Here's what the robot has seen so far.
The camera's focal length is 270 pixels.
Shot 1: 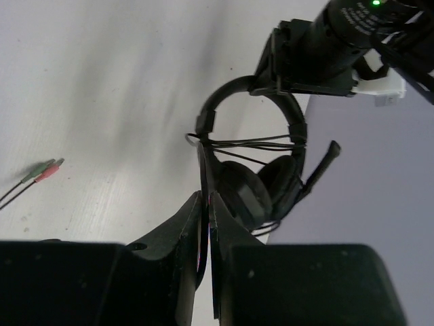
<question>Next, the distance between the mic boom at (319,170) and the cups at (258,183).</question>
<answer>9.2 centimetres</answer>
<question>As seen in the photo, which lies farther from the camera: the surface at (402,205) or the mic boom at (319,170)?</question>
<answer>The surface at (402,205)</answer>
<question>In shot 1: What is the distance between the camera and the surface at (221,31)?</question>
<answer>51.0 centimetres</answer>
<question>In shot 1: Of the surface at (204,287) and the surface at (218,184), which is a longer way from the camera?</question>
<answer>The surface at (218,184)</answer>
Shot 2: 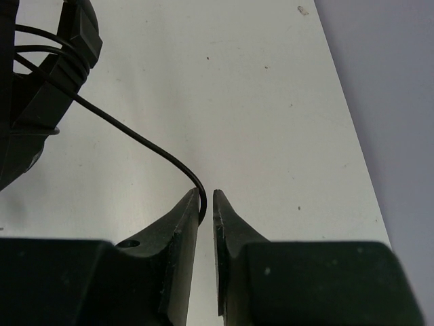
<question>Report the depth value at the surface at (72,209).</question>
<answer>34.1 centimetres</answer>
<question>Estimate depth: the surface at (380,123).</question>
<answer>56.2 centimetres</answer>
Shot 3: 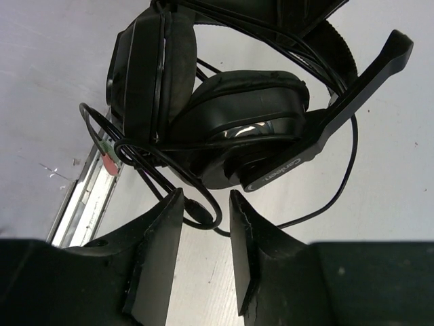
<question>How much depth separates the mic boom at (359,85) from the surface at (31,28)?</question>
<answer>19.3 centimetres</answer>
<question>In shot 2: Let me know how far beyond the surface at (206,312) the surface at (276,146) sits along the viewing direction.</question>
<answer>12.2 centimetres</answer>
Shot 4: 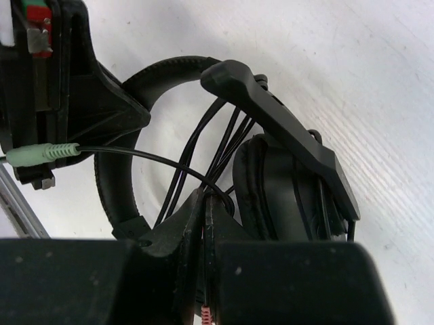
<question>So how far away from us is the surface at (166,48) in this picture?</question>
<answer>25.2 centimetres</answer>
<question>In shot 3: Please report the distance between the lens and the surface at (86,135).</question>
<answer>32.7 centimetres</answer>
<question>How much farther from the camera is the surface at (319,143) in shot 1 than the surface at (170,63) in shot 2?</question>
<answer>29.5 centimetres</answer>
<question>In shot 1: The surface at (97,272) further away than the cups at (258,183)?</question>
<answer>Nope</answer>
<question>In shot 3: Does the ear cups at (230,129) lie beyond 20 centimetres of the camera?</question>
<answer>Nope</answer>
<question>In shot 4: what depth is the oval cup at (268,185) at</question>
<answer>15.4 centimetres</answer>
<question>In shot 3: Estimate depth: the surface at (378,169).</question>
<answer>47.7 centimetres</answer>
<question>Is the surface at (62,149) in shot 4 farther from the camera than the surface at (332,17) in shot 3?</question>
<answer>Nope</answer>
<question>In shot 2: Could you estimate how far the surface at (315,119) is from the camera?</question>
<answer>55.9 centimetres</answer>
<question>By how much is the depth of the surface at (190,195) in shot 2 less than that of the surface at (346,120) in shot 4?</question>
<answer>6.8 centimetres</answer>
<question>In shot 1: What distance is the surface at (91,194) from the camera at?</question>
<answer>39.2 centimetres</answer>
